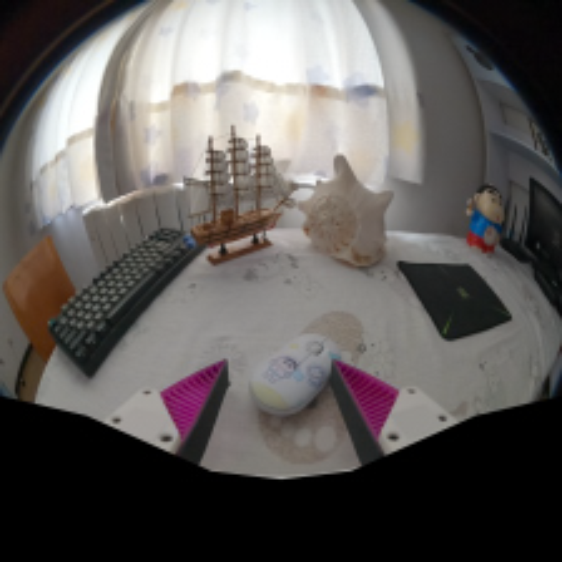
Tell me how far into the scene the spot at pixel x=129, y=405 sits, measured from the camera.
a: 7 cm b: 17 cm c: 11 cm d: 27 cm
a
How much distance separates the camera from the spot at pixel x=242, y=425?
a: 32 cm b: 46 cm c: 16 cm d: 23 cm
c
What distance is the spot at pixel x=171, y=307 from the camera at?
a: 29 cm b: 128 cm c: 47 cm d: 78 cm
a
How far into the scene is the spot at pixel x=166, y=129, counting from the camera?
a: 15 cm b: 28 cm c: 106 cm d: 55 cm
d
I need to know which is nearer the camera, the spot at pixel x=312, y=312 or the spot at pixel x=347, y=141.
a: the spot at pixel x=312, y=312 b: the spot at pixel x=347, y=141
a
